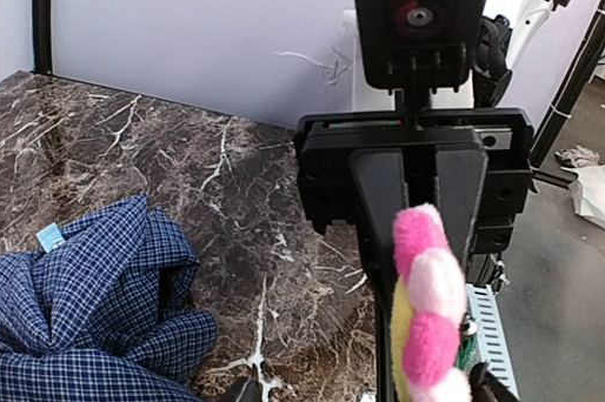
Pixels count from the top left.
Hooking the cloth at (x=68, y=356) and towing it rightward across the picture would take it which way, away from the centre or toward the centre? toward the centre
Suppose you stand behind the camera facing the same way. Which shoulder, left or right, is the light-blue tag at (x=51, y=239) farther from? right
